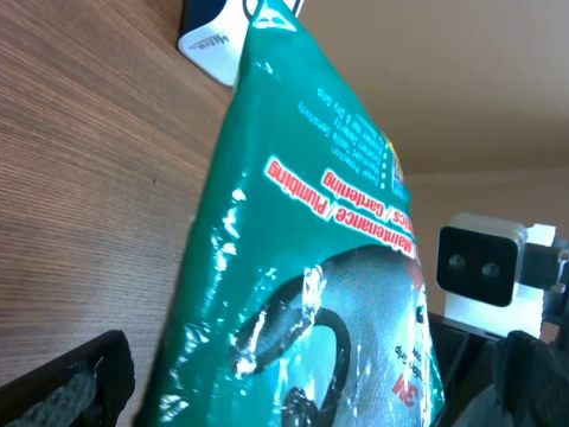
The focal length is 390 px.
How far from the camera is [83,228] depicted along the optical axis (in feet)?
0.860

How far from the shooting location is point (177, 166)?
0.340 meters

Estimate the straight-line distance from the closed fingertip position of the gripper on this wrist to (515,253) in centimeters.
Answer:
14.1

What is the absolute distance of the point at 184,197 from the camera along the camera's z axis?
1.136 ft

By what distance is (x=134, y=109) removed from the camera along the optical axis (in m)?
0.301

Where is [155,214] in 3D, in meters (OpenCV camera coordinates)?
(-0.102, 0.000, 0.317)

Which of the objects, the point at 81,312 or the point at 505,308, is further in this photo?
the point at 81,312

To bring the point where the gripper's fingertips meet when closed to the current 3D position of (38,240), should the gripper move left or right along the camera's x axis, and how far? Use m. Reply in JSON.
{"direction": "left", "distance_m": 0.151}

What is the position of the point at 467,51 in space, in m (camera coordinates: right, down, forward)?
(0.249, -0.221, 0.501)

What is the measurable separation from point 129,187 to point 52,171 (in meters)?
0.057

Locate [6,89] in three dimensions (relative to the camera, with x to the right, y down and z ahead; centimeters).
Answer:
(-15.3, -6.8, 22.5)

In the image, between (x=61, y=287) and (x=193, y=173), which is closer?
(x=61, y=287)

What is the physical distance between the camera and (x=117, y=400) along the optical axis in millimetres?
93

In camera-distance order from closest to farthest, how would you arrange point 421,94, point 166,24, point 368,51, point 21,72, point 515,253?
point 515,253 → point 21,72 → point 166,24 → point 368,51 → point 421,94

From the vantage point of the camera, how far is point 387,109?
671 mm

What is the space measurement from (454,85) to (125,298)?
1.794ft

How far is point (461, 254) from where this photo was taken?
203mm

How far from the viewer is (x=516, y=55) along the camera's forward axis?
1.618 feet

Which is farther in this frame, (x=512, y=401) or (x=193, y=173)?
(x=193, y=173)

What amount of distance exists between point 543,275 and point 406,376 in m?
0.122

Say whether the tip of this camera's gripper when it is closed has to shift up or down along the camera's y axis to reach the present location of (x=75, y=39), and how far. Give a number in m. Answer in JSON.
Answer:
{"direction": "up", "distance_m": 0.147}

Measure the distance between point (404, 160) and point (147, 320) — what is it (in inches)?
28.29

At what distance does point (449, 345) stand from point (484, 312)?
0.128 ft

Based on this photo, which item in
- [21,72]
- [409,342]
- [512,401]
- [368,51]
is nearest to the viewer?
[512,401]

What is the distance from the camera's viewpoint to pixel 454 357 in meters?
0.179

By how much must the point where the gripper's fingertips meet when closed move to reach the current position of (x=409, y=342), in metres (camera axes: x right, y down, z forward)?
(0.033, 0.007, 0.026)

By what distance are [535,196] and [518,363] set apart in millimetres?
906
